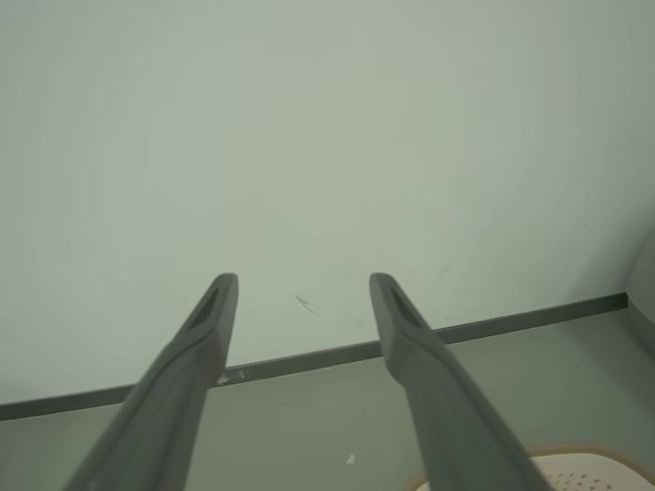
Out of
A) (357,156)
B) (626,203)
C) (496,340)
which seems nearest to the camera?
(357,156)

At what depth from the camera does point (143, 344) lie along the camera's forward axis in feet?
1.970

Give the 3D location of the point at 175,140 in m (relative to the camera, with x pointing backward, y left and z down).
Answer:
(-0.422, 0.203, -0.141)

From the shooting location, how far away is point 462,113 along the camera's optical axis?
45.4 centimetres

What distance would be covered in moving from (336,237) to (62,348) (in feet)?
1.812

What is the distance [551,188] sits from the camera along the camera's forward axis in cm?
53.4

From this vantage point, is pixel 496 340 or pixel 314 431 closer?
pixel 314 431

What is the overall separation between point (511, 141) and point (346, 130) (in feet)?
0.800

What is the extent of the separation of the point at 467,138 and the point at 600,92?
0.199 m

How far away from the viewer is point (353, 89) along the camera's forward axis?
420mm

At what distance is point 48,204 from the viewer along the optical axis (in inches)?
17.32

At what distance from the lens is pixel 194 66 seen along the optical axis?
0.381 meters

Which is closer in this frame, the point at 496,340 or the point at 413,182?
the point at 413,182

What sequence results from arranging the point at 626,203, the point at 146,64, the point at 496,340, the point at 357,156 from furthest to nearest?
1. the point at 496,340
2. the point at 626,203
3. the point at 357,156
4. the point at 146,64

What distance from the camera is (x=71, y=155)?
0.411 meters

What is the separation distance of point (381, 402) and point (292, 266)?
283mm

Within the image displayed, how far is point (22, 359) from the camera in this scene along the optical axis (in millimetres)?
579

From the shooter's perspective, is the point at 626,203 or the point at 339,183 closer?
the point at 339,183

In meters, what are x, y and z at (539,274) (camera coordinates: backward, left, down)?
(-0.630, -0.394, 0.054)

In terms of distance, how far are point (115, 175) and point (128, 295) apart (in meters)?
0.215

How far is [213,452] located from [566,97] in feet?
2.461

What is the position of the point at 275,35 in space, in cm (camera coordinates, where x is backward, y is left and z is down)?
(-37.7, 6.1, -25.0)

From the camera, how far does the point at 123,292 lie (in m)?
0.536
